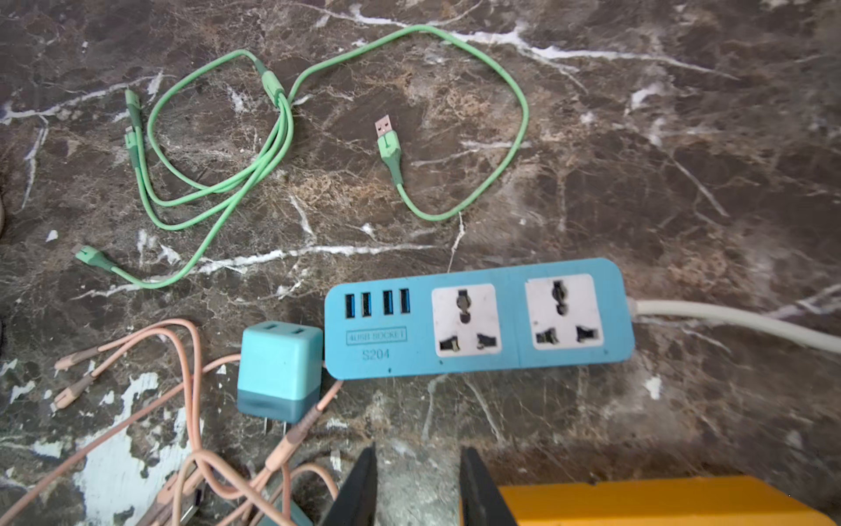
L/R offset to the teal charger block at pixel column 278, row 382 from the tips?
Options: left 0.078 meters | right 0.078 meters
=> left 0.078 meters
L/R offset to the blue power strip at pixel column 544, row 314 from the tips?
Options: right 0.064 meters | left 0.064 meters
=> right 0.064 meters
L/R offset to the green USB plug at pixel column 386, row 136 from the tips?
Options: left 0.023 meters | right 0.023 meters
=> left 0.023 meters
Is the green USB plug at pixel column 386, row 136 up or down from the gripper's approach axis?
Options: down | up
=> up
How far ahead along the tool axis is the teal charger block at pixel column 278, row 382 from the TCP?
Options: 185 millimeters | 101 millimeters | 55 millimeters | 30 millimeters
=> 55 millimeters
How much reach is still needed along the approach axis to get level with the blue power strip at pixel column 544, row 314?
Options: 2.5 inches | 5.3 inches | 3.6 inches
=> 2.5 inches
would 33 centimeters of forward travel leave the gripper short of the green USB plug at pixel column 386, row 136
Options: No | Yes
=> No
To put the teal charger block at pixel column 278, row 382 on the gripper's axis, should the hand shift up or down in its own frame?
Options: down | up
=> down
